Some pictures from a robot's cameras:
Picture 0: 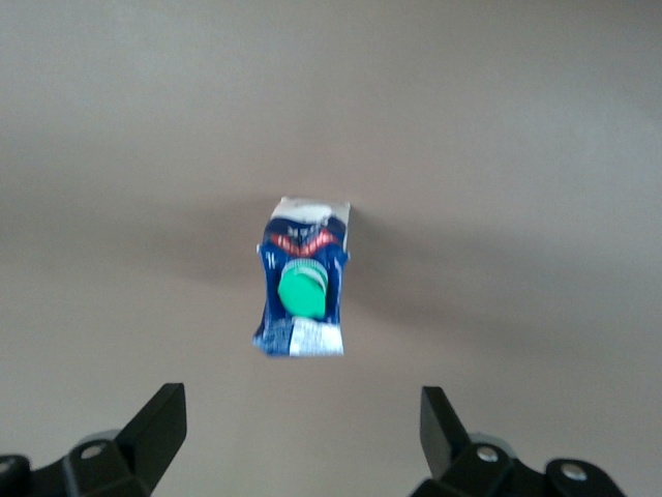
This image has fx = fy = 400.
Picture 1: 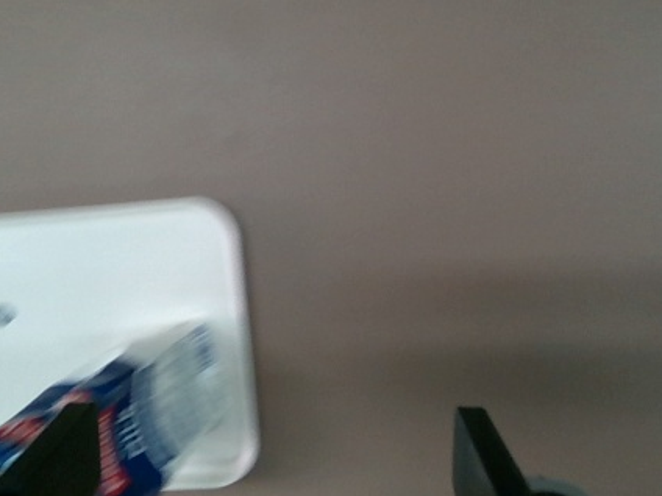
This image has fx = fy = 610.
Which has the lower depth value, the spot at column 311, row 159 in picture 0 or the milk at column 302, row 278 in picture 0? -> the milk at column 302, row 278 in picture 0
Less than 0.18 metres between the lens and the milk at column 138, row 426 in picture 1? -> no
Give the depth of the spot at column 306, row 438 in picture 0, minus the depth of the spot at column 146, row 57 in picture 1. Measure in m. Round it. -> 0.08 metres
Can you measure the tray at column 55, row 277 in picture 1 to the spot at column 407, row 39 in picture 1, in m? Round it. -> roughly 0.32 metres
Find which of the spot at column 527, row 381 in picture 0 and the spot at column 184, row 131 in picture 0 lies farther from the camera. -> the spot at column 527, row 381 in picture 0
